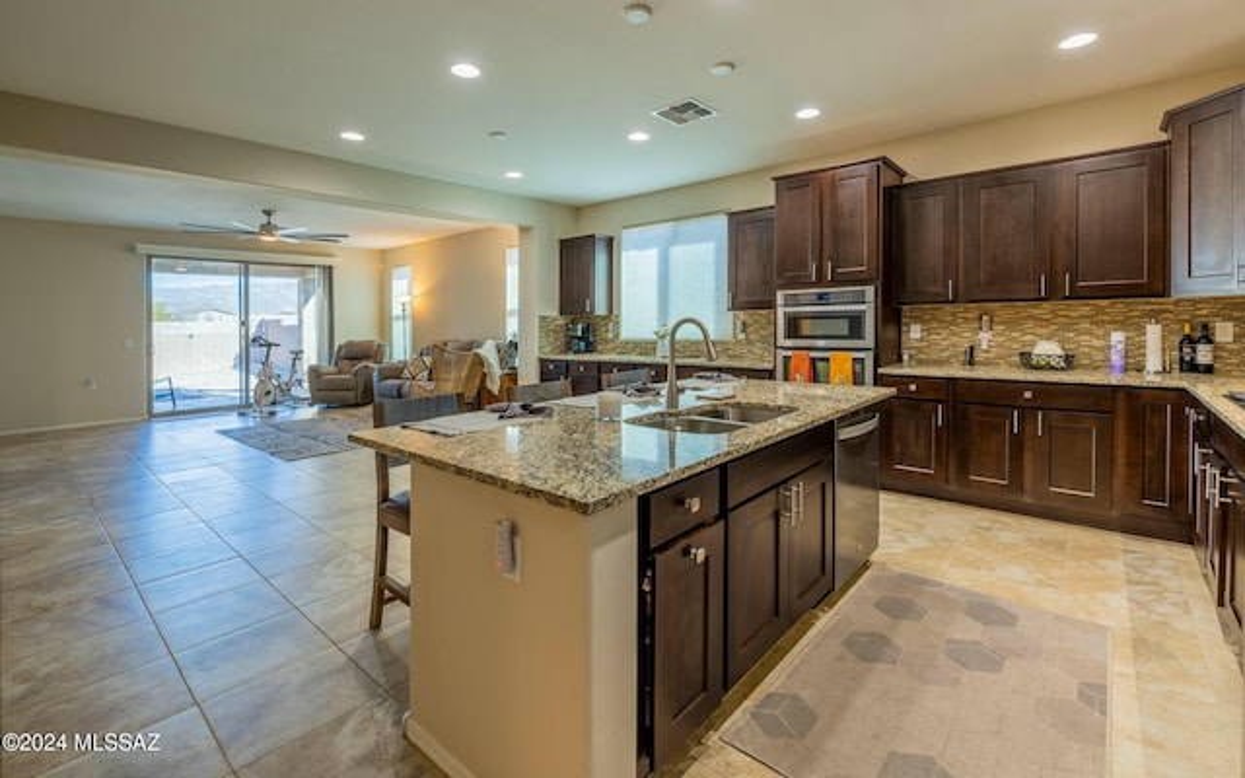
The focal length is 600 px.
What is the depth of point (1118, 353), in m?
3.84
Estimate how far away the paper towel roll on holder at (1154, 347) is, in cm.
370.5
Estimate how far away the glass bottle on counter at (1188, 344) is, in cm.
364.8
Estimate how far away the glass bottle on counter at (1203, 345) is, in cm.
355.9
